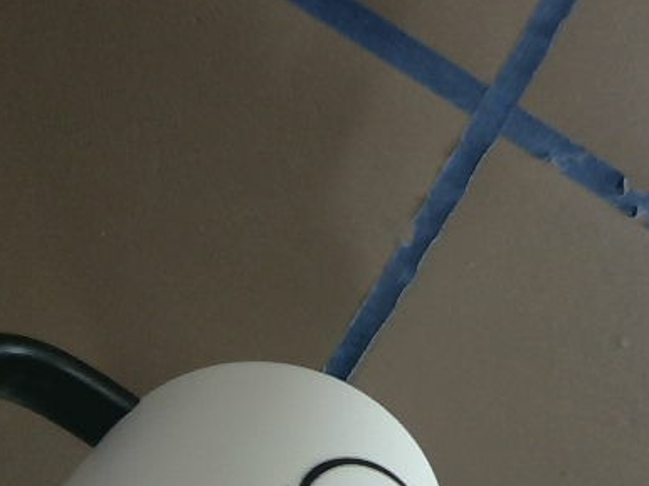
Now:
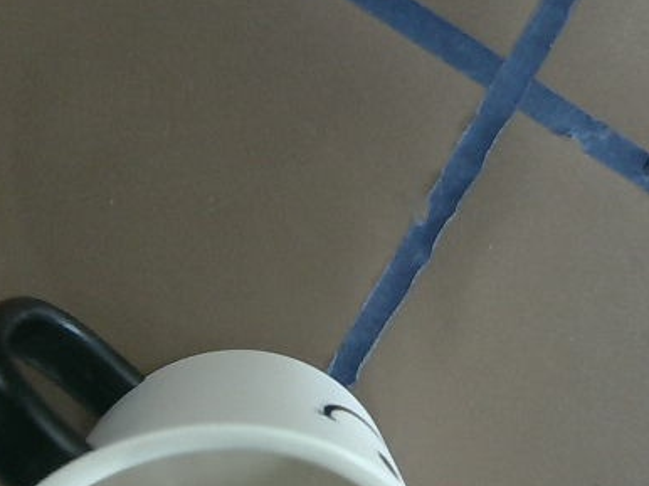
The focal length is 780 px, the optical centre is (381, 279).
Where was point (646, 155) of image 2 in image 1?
[620, 175]
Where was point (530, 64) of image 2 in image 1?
[513, 91]
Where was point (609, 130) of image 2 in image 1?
[586, 152]
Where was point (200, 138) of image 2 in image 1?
[193, 171]
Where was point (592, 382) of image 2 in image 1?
[563, 383]
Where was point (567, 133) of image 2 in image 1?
[546, 157]
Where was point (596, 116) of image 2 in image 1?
[573, 140]
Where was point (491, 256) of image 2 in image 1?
[473, 273]
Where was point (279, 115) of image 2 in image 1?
[270, 146]
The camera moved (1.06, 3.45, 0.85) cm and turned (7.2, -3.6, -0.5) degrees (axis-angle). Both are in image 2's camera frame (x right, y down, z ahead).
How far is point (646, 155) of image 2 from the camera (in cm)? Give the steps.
Match in image 1: (620, 175)
Lens distortion: small
Corrected for the turn = (620, 175) rotated by (-7.2, 3.6, 0.5) degrees = (673, 275)
Parallax in y = 275 - 155 = 120 px
Pixels from centre = 275 - 279 = -4 px
Depth = (focal length * move down - pixels from centre * move ahead) / parallax = (780 * 3.45 - (-4) * 0.85) / 120 = (2691 - (-3.4)) / 120 = 2694.4 / 120 = 22.5 cm
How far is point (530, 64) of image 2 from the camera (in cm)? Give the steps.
Match in image 1: (513, 91)
Lens distortion: small
Corrected for the turn = (513, 91) rotated by (-7.2, 3.6, 0.5) degrees = (562, 192)
Parallax in y = 192 - 64 = 128 px
Pixels from centre = 192 - 279 = -87 px
Depth = (focal length * move down - pixels from centre * move ahead) / parallax = (780 * 3.45 - (-87) * 0.85) / 128 = (2691 - (-73.95)) / 128 = 2764.95 / 128 = 21.6 cm
